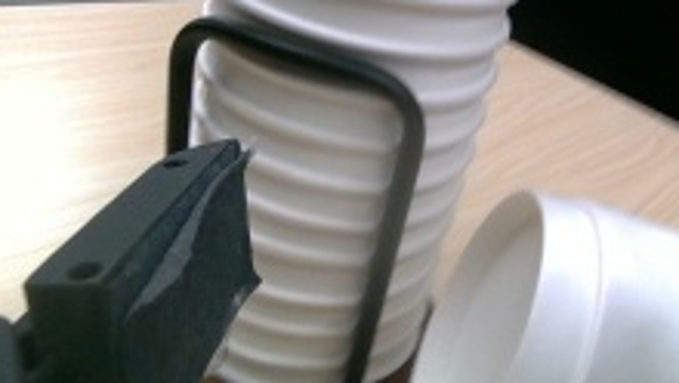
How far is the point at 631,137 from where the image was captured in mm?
494

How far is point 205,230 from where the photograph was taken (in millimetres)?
88

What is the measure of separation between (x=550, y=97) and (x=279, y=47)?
0.421 metres

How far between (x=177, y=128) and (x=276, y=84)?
0.036m

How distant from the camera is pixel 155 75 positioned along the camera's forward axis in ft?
1.386

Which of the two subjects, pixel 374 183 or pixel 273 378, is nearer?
pixel 374 183

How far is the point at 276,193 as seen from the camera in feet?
0.603

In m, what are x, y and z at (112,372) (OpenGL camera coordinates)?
(-0.022, -0.018, -0.072)

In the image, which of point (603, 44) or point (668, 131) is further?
point (603, 44)

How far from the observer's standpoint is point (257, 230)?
0.627 ft

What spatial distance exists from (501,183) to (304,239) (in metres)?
0.228

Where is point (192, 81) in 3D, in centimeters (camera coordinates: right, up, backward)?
(-3.8, 3.0, -18.3)

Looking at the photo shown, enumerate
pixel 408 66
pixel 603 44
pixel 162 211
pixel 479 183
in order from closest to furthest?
pixel 162 211 → pixel 408 66 → pixel 479 183 → pixel 603 44

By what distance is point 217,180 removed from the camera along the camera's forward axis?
3.66 inches

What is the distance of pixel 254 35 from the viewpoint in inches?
6.30

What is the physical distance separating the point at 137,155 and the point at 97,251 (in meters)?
0.281

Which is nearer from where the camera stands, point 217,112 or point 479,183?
point 217,112

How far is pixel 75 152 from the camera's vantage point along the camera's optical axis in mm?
336

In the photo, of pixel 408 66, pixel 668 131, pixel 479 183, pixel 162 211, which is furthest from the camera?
pixel 668 131

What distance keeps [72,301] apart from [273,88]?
10.7 centimetres

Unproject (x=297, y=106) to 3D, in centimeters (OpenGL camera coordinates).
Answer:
(-1.0, 2.1, -16.9)

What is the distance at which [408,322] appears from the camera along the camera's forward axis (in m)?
0.230
